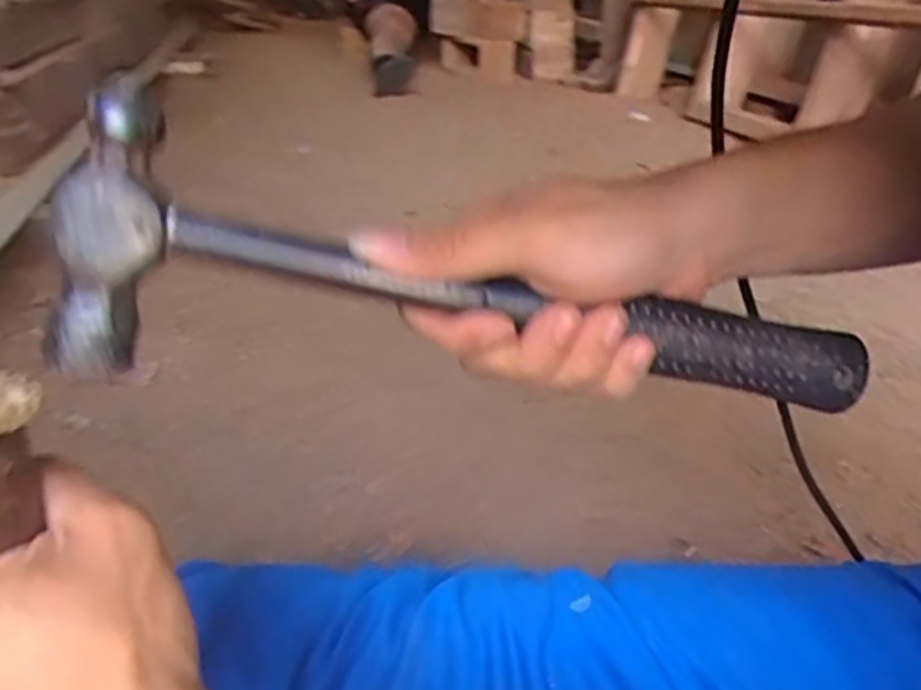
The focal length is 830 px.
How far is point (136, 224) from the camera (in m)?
0.289
